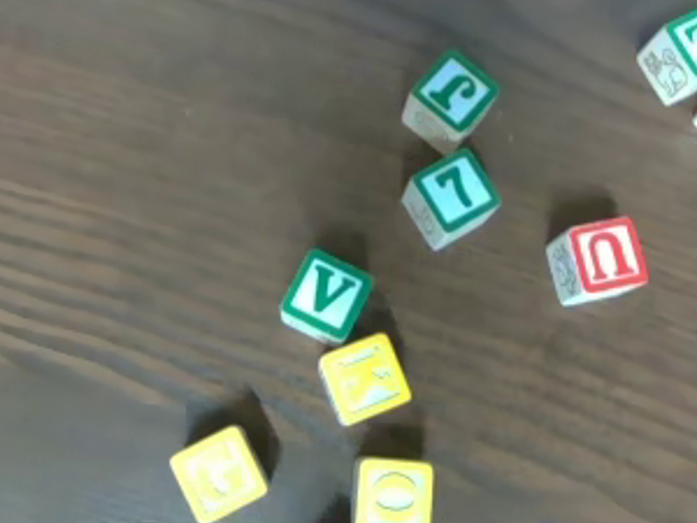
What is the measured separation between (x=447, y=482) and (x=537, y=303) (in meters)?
0.092

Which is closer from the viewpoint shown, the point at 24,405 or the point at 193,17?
the point at 24,405

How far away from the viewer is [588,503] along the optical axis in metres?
0.331

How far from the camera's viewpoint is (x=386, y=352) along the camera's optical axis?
30.9 cm

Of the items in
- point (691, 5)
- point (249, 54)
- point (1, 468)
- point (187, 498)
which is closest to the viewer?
point (187, 498)

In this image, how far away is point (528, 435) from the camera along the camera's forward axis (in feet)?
1.103

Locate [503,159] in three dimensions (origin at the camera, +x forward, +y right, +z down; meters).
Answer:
(0.365, 0.074, -0.048)

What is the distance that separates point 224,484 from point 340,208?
135mm

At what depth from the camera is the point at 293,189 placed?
35.4 cm

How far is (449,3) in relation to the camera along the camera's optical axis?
0.381 m

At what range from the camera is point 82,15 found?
36.6cm

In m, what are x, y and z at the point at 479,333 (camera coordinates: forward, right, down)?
(0.345, 0.060, 0.033)

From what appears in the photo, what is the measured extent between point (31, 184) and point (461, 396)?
0.218m

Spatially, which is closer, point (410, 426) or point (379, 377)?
point (379, 377)

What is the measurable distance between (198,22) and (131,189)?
0.293 feet

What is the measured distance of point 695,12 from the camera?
35.6cm

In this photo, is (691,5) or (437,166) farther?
(691,5)

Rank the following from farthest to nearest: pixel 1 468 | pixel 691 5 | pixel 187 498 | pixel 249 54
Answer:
pixel 691 5, pixel 249 54, pixel 1 468, pixel 187 498

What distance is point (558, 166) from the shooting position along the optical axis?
366 mm

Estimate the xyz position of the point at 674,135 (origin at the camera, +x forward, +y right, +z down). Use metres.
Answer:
(0.374, 0.160, -0.061)

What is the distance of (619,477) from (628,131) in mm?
165

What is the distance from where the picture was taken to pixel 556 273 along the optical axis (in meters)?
0.346

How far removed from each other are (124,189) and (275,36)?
0.104m
